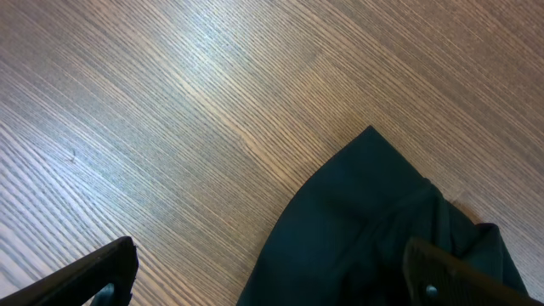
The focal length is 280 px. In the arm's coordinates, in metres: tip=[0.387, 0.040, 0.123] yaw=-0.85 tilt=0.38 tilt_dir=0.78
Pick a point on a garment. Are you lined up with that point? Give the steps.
Garment: pixel (367, 204)
Where the gripper would land: (275, 182)
Offset right in the image ~ 0.075 m
Offset up in the image ~ -0.016 m
Image right, in the arm's axes = (cos(yaw), sin(yaw)) = (cos(-0.85), sin(-0.85)) = (0.660, -0.751)
Image up, in the arm's axes = (-sin(yaw), cos(yaw)) = (0.751, 0.660)
Move = offset right * image right + offset up * image up = 0.075 * (0.660, -0.751) + (-0.016) * (0.751, 0.660) = (0.037, -0.067) m
Goal = tip + move = (0.387, 0.040) + (0.037, -0.067) = (0.424, -0.027) m
Distance to move = sqrt(0.037**2 + (-0.067)**2) = 0.077 m
Lined up (within 0.02 m)? 0.077 >= 0.02, so no
